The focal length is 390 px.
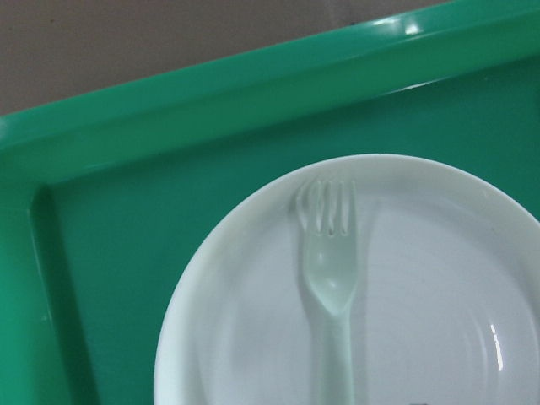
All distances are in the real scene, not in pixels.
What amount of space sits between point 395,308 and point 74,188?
0.156 m

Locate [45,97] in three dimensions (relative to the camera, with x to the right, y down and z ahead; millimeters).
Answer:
(-110, -53, 192)

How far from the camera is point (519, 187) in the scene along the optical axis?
18.8 cm

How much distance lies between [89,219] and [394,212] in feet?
0.458

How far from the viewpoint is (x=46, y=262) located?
0.582ft

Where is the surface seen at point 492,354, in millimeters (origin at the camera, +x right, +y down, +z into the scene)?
(98, 66, 172)

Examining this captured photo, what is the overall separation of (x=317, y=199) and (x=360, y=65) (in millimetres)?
60

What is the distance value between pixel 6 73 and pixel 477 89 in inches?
9.19

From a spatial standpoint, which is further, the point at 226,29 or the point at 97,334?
the point at 226,29

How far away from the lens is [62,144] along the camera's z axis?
161mm

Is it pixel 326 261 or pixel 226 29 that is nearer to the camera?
pixel 326 261

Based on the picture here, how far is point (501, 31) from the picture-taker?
17.2 centimetres

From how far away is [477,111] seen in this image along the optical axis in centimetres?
19.2

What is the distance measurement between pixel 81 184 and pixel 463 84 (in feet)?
0.624

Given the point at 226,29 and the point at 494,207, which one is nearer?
the point at 494,207

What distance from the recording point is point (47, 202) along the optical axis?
7.12 inches

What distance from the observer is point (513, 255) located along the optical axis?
6.79 inches

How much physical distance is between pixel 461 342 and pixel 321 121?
0.119m

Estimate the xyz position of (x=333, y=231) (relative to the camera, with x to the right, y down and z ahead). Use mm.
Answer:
(28, 12, 175)

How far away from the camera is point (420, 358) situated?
17.1cm

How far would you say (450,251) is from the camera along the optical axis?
0.176m
